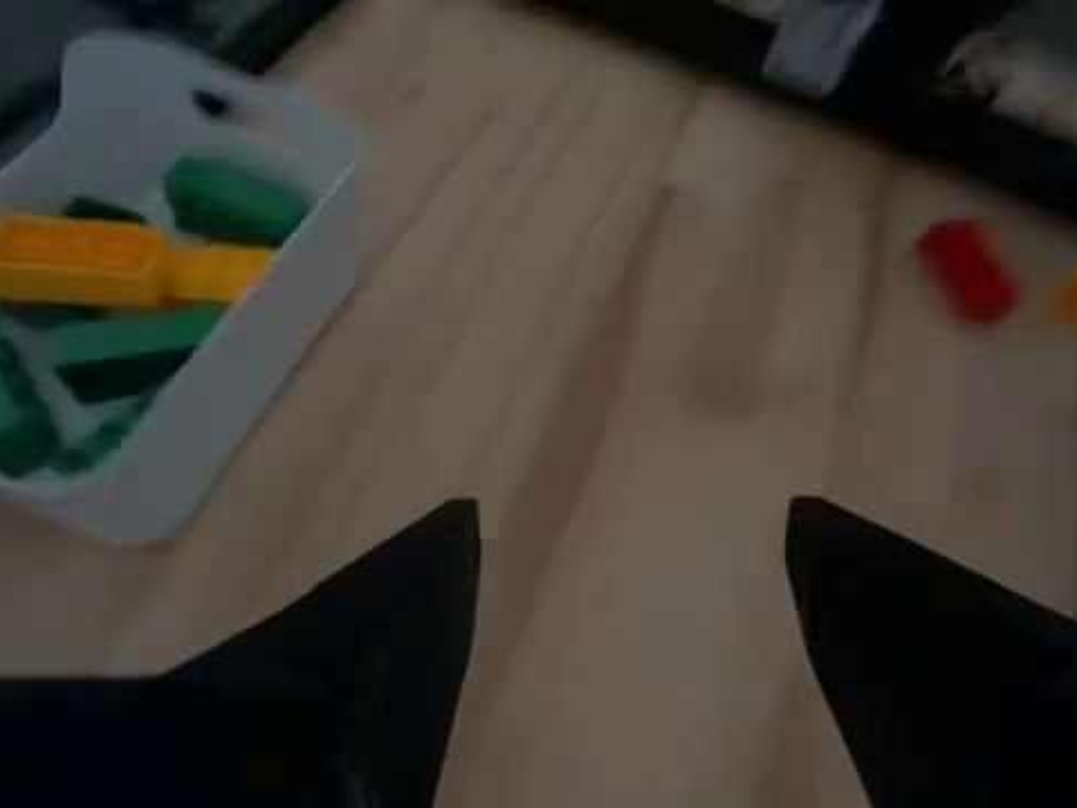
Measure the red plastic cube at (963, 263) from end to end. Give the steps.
True size ≈ 7.0 cm
Endpoints: (940, 224), (996, 319)
Size in the image = sqrt((996 - 940)^2 + (319 - 224)^2) = 110 px
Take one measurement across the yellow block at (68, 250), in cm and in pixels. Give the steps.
True size ≈ 3.5 cm
Endpoints: (65, 304), (70, 221)
Size in the image = sqrt((70 - 65)^2 + (304 - 221)^2) = 83 px
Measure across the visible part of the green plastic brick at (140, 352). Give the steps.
True size ≈ 3.1 cm
Endpoints: (134, 314), (146, 390)
Size in the image = sqrt((146 - 134)^2 + (390 - 314)^2) = 77 px
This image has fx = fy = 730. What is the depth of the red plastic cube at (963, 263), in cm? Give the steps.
Distance from the camera = focal length * true size / size in the image = 730 * 7.0 / 110 = 46.5 cm
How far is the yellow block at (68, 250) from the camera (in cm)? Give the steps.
Distance from the camera = focal length * true size / size in the image = 730 * 3.5 / 83 = 30.8 cm
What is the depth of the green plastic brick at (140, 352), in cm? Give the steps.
Distance from the camera = focal length * true size / size in the image = 730 * 3.1 / 77 = 29.4 cm
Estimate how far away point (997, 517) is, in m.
0.362
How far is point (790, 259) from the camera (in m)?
0.429
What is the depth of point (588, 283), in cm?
39.4
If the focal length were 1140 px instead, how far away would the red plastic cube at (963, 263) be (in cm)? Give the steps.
Distance from the camera = focal length * true size / size in the image = 1140 * 7.0 / 110 = 72.5 cm
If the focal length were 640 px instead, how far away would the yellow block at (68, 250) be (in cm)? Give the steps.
Distance from the camera = focal length * true size / size in the image = 640 * 3.5 / 83 = 27.0 cm
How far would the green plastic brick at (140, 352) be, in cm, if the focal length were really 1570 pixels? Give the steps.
Distance from the camera = focal length * true size / size in the image = 1570 * 3.1 / 77 = 63.2 cm
